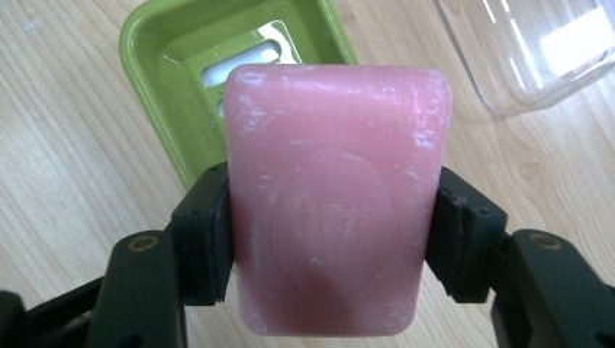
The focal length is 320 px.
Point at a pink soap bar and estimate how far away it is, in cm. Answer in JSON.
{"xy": [335, 128], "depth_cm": 6.1}
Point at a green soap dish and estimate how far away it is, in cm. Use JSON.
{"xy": [189, 39], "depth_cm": 14.8}
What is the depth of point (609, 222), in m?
0.196
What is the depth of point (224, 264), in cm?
7.2
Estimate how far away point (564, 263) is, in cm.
6.0
